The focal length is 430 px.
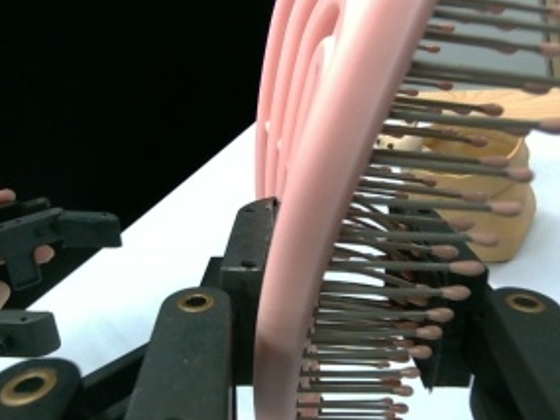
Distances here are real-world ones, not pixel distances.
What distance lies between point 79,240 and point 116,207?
1.07 meters

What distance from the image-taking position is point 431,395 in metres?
0.23

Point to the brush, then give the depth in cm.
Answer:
[323, 169], 5.5 cm

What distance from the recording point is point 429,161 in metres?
0.07

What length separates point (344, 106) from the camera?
52mm

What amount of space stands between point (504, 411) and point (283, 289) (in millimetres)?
42

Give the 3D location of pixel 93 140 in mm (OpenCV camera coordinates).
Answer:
(-522, -196, 1213)

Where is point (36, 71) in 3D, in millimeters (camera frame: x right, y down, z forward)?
(-606, -346, 1080)

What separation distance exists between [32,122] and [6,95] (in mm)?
81

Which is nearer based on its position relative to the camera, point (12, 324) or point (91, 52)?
point (12, 324)

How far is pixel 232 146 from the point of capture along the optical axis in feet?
2.08

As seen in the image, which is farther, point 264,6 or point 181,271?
point 264,6

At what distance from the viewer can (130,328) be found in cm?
40.1

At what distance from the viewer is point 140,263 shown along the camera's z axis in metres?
0.49

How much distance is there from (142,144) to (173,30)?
0.38m

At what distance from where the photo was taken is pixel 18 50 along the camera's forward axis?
1046 millimetres

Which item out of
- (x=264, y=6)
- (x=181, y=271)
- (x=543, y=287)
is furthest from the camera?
(x=264, y=6)

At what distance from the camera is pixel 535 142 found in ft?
1.16
